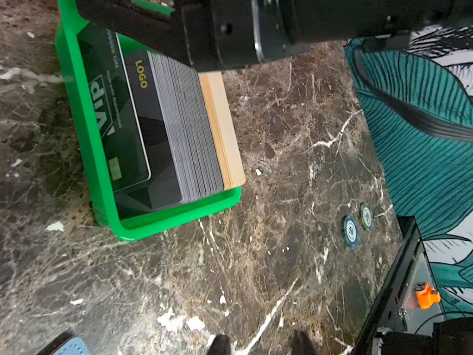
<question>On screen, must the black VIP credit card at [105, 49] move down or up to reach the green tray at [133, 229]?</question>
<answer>Down.</answer>
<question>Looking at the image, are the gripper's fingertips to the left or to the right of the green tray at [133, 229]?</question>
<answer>Right.</answer>
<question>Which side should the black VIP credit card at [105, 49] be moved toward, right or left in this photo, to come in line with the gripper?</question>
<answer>Right.</answer>
